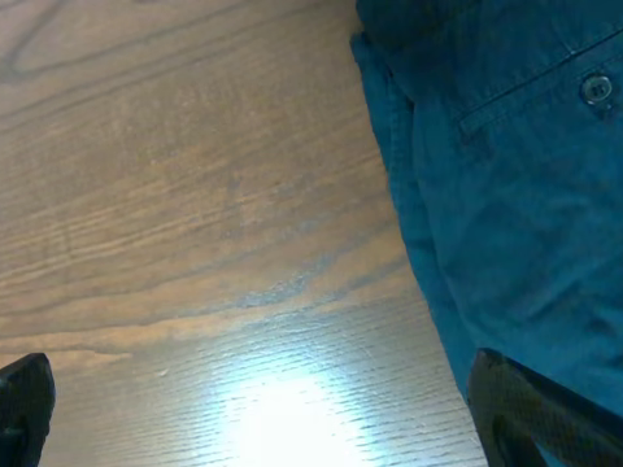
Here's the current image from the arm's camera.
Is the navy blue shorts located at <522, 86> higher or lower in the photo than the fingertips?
higher

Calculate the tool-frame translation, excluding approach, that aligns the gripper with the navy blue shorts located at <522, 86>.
0.145 m to the right / 0.049 m up

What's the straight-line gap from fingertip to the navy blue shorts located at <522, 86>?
0.230 m

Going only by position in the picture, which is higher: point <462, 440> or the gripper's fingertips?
the gripper's fingertips

